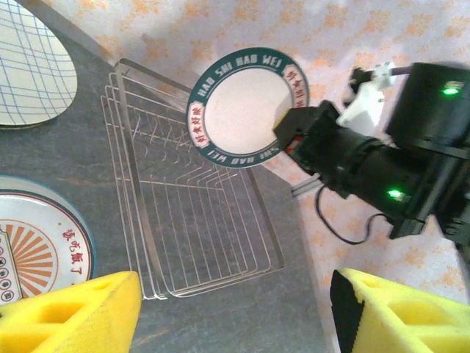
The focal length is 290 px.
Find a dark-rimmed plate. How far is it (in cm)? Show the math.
Position in the image: (248, 107)
Edges: (211, 160), (278, 51)
Apparent size = √((278 − 211)² + (160 − 51)²) = 128 px
Actual size ≈ 17.7 cm
Depth = focal length × actual size ÷ apparent size = 290 × 17.7 ÷ 128 = 40.1 cm
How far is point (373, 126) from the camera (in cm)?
31.7
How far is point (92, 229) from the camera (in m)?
0.431
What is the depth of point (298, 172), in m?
1.023
